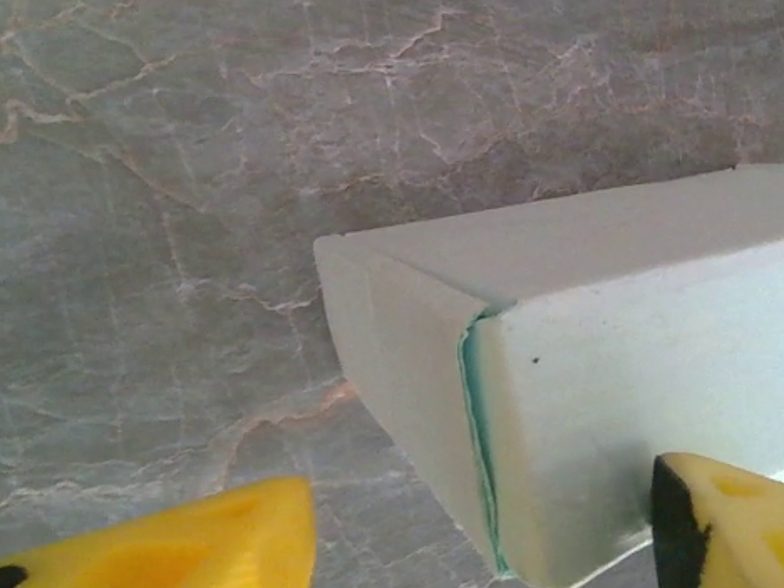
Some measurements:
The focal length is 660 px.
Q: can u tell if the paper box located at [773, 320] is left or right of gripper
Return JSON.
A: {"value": "right"}
